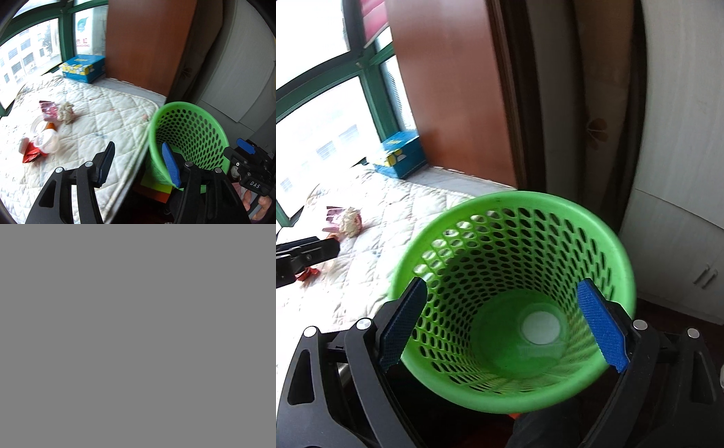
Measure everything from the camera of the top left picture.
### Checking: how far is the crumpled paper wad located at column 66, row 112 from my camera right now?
approximately 26.6 centimetres

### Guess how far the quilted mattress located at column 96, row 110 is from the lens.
approximately 32.6 centimetres

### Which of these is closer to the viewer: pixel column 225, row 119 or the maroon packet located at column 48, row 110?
the maroon packet located at column 48, row 110

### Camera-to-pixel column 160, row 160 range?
approximately 19.3 centimetres

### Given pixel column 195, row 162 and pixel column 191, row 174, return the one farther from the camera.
pixel column 195, row 162

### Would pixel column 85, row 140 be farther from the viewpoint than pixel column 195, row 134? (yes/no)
no

